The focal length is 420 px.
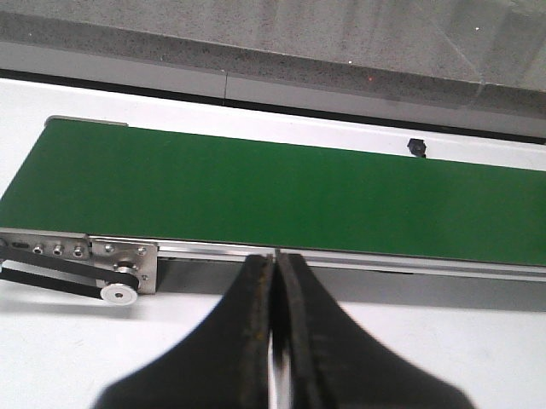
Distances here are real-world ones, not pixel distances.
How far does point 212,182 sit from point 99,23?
30.6 cm

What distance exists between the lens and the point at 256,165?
0.426 m

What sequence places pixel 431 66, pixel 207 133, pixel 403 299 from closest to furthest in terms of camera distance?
pixel 403 299 → pixel 207 133 → pixel 431 66

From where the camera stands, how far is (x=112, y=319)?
354mm

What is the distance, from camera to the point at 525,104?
64.6 centimetres

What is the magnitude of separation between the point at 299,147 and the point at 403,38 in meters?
0.371

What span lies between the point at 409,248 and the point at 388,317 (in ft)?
0.249

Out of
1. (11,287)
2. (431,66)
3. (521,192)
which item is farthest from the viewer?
(431,66)

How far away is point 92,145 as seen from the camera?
0.406m

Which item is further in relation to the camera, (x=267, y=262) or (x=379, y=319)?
(x=379, y=319)

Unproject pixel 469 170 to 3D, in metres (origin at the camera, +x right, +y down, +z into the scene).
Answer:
(0.225, -0.017, 0.484)

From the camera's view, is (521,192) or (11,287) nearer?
(11,287)

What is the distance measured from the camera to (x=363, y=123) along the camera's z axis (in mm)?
663

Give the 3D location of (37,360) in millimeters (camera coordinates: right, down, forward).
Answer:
(-179, 133, 319)

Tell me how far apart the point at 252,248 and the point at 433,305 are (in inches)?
8.05

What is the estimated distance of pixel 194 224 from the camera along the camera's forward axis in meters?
0.352

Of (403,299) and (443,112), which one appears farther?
(443,112)

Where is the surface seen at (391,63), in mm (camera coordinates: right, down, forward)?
(172, -179, 615)

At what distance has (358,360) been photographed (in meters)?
0.067

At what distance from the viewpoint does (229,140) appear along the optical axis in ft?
1.479

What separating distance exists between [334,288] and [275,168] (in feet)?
0.442

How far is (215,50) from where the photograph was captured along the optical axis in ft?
1.872

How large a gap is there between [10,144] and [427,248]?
46.7 cm
